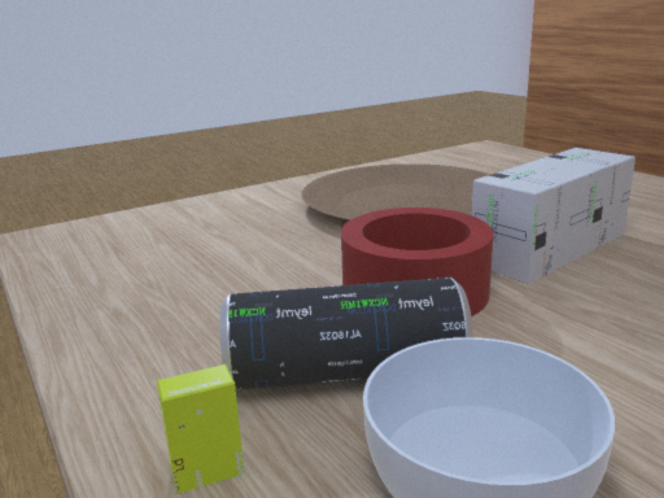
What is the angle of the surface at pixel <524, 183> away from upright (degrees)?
89

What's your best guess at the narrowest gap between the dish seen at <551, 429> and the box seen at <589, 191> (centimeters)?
15.4

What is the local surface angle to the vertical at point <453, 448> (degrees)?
90

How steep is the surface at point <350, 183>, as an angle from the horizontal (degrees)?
21

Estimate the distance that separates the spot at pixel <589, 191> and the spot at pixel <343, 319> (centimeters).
26.4

